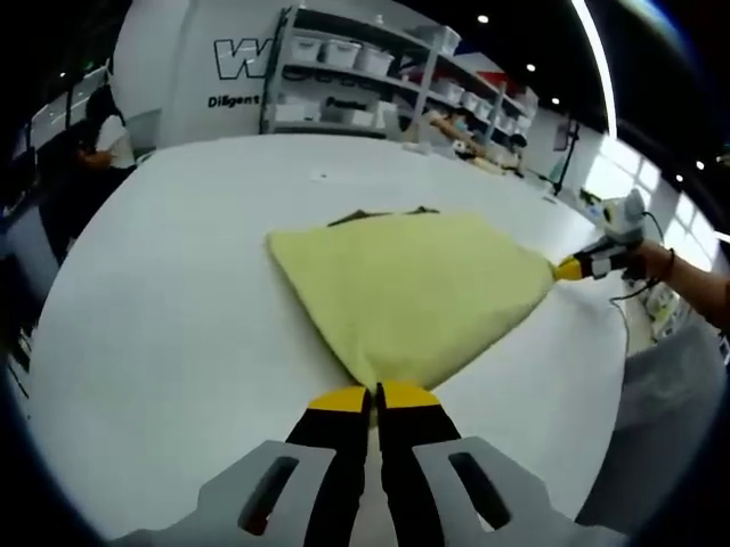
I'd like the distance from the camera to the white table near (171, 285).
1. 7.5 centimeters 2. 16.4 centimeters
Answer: 2.
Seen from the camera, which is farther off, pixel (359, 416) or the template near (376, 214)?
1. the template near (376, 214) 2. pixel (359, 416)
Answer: 1.
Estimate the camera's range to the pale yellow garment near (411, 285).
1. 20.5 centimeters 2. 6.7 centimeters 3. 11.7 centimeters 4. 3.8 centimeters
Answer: 1.
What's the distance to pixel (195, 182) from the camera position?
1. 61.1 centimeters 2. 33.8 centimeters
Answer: 2.
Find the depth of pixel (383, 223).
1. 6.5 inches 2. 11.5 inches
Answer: 2.
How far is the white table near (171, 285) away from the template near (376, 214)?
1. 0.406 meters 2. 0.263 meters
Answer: 2.
